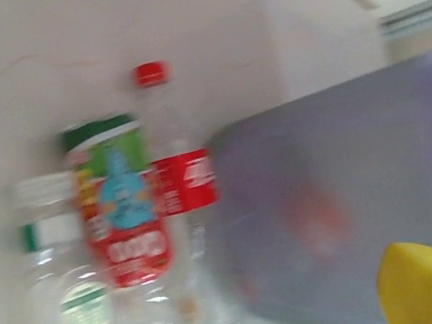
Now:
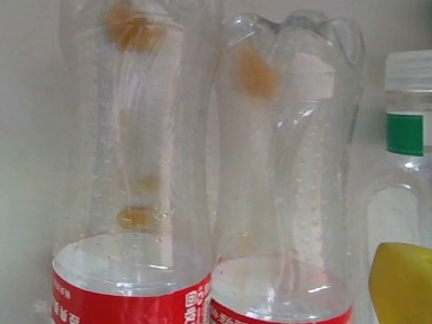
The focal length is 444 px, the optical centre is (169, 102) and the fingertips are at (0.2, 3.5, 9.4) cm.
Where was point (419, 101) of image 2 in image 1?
[39, 212]
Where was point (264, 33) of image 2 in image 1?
out of view
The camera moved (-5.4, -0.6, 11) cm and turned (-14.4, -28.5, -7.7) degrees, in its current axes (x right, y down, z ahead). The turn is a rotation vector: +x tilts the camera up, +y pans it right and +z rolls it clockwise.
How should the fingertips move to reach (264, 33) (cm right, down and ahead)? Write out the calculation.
Same point in image 1: out of view, so can't triangulate
Estimated depth ~ 20.7 cm
Right of the camera = (x - centre x) * depth / focal length = (264 - 169) * 20.7 / 444 = 4.4 cm
Down from the camera = (y - centre y) * depth / focal length = (33 - 102) * 20.7 / 444 = -3.2 cm
From the fingertips = (right, down, depth) - fingertips = (4.4, -3.2, 20.7) - (0.2, 3.5, 9.4) = (4.2, -6.7, 11.3) cm
Is that point where the fingertips would close? no
